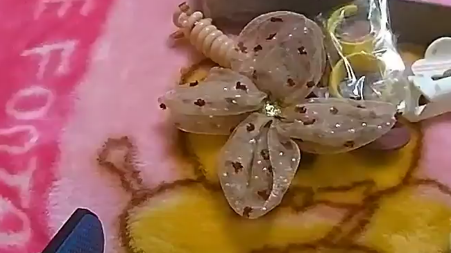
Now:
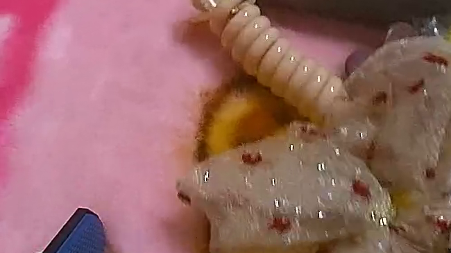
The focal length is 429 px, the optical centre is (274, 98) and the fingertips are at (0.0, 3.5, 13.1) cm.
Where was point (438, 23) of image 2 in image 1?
[322, 14]
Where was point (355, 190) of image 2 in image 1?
[238, 86]
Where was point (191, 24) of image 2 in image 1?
[176, 36]
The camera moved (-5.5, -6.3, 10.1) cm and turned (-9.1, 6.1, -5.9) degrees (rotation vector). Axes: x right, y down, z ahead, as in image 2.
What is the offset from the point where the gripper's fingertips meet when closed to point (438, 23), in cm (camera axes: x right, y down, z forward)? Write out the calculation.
In image 1: (322, 14)
Lens distortion: noticeable, but triangulation still works here
Without the rotation = (322, 14) rotated by (9.1, -6.1, 5.9) degrees = (289, -55)
Disparity in x = 289 − 438 = -149 px
Pixels from centre = 289 − 274 = 15 px
Depth = (focal length × move right − pixels from centre × move ahead) / disparity = (429 × (-5.5) − 15 × 10.1) / (-149) = (-2359.5 − 151.5) / (-149) = -2511 / (-149) = 16.9 cm
Right of the camera ≈ 6.8 cm
Down from the camera ≈ -3.1 cm
From the fingertips = (right, down, depth) − fingertips = (6.8, -3.1, 16.9) − (0.0, 3.5, 13.1) = (6.8, -6.6, 3.8) cm
Would the fingertips close on that exact spot? no
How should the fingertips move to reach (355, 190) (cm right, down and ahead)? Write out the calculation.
In image 1: (238, 86)
Lens distortion: small
Without the rotation = (238, 86) rotated by (9.1, -6.1, 5.9) degrees = (195, 10)
Disparity in y = 10 − 190 = -180 px
Pixels from centre = 10 − 98 = -88 px
Depth = (focal length × move down − pixels from centre × move ahead) / disparity = (429 × (-6.3) − (-88) × 10.1) / (-180) = (-2702.7 − (-888.8)) / (-180) = -1813.9 / (-180) = 10.1 cm
Right of the camera = (x − centre x) × depth / focal length = (355 − 274) × 10.1 / 429 = 1.9 cm
Down from the camera = (y − centre y) × depth / focal length = (190 − 98) × 10.1 / 429 = 2.2 cm
From the fingertips = (right, down, depth) − fingertips = (1.9, 2.2, 10.1) − (0.0, 3.5, 13.1) = (1.9, -1.3, -3.0) cm
Would the fingertips close on that exact spot? no
